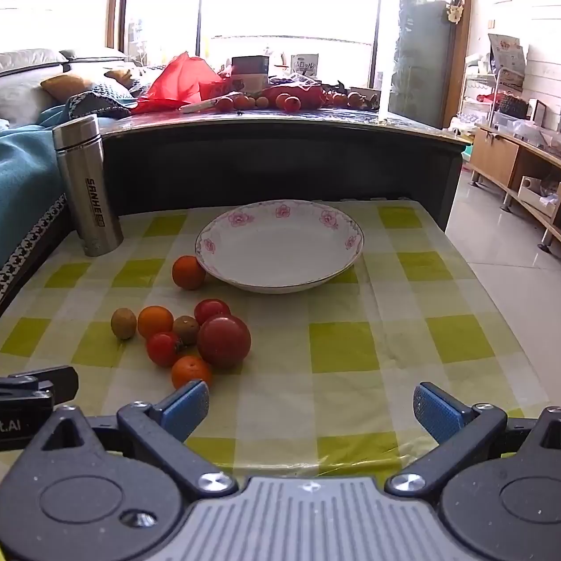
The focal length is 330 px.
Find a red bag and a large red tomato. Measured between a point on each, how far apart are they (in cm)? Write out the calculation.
Red bag: pixel (188, 80), depth ≈ 57.0 cm
Large red tomato: pixel (224, 336), depth ≈ 24.5 cm
Gap across the image ≈ 56.7 cm
Depth gap = 57.0 - 24.5 = 32.5 cm
Distance = √(gap across the image² + depth gap²) = √(56.7² + 32.5²) = 65.4 cm
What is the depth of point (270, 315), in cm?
31.0
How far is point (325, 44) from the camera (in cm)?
208.3
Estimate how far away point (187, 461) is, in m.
0.062
